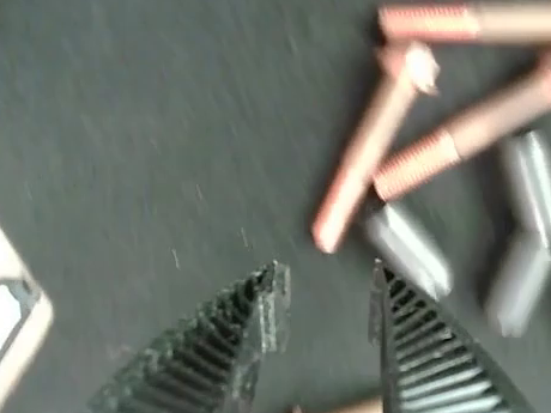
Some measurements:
- How much distance separates the camera from the spot at pixel (182, 213)? No need to be exact.
- Around 205 mm
- How far back from the lens is the spot at pixel (185, 97)? No need to be exact.
- Around 191 mm
- Say the depth of the bolt at pixel (364, 150). No need to be exact.
- Around 187 mm
- Is it more than 300 mm from the camera to the spot at pixel (397, 220)? Answer yes or no.
- No
